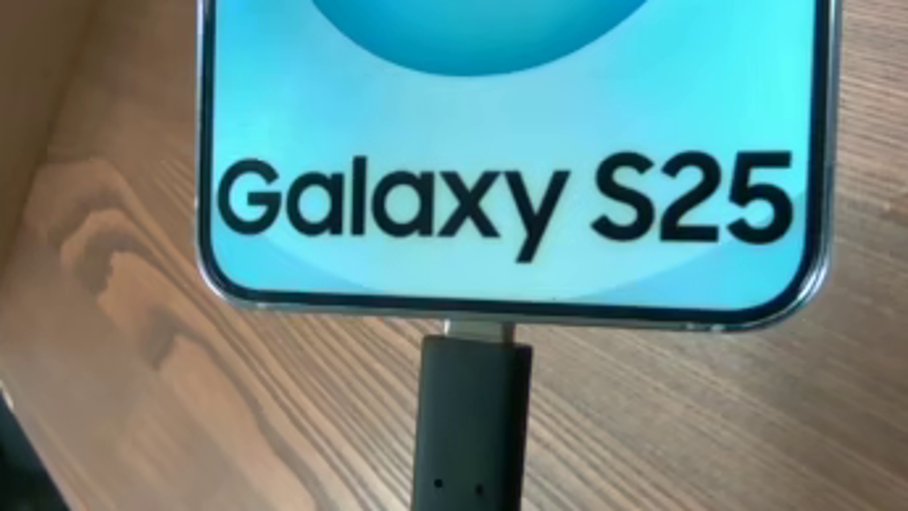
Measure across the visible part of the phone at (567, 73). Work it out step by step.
Real size ≈ 6.7 cm
Opposite edges: (202, 69), (836, 77)
Size in the image = √((836 − 202)² + (77 − 69)²) = 634 px
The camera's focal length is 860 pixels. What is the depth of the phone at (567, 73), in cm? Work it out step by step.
Depth = focal length × real size ÷ size in the image = 860 × 6.7 ÷ 634 = 9.1 cm
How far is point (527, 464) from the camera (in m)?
0.371
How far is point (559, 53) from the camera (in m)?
0.086
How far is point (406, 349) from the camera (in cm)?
43.4
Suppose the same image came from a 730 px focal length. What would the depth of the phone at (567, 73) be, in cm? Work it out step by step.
Depth = focal length × real size ÷ size in the image = 730 × 6.7 ÷ 634 = 7.7 cm
